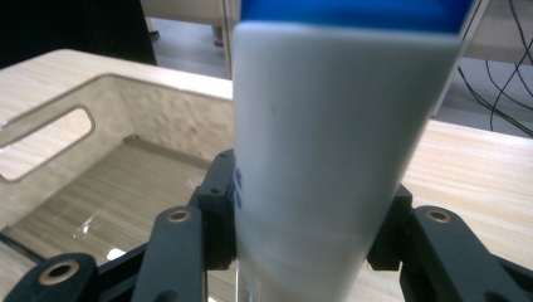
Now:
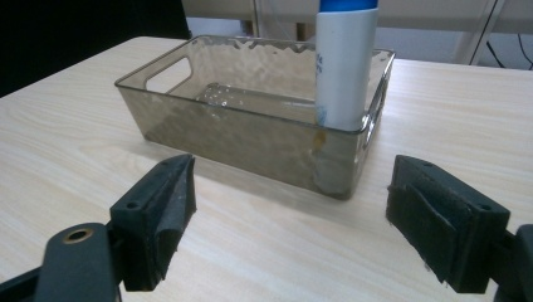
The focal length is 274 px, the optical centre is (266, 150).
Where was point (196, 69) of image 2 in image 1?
[100, 122]
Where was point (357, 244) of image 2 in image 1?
out of view
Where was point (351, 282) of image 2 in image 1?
out of view
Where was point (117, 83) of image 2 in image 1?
out of view
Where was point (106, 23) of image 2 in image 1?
[46, 21]
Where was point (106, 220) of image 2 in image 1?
out of view
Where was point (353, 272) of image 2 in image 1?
out of view
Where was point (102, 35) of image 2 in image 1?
[41, 36]
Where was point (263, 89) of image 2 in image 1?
[197, 153]
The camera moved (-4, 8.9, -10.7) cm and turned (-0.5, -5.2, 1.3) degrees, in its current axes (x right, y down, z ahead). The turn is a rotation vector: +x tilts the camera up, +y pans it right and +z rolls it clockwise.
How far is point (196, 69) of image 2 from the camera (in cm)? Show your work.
Same point in image 1: (100, 122)
Lens distortion: small
Without the rotation = (100, 122) rotated by (0.5, 5.2, -1.3) degrees = (132, 124)
Disparity in x = 132 − 196 = -64 px
Pixels from centre = 132 − 266 = -134 px
Depth = (focal length × move right − pixels from centre × move ahead) ÷ disparity = (274 × (-4) − (-134) × (-10.7)) ÷ (-64) = (-1096 − 1433.8) ÷ (-64) = -2529.8 ÷ (-64) = 39.5 cm
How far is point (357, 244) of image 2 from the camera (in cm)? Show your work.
Same point in image 1: out of view, so can't triangulate
Depth ≈ 20.8 cm
